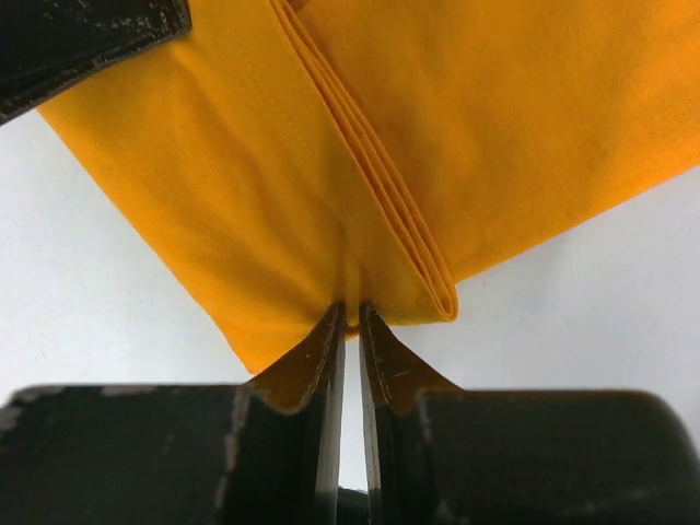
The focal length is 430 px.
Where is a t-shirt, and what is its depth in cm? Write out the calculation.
Location: (459, 131)
Edge pixels: (100, 187), (652, 187)
Span in pixels = 652 − 100 = 552 px
Actual span ≈ 16.4 cm
Distance from the camera = focal length × actual span ÷ span in pixels = 430 × 16.4 ÷ 552 = 12.8 cm
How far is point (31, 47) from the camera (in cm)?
9.1
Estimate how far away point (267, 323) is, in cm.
14.8
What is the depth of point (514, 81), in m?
0.11
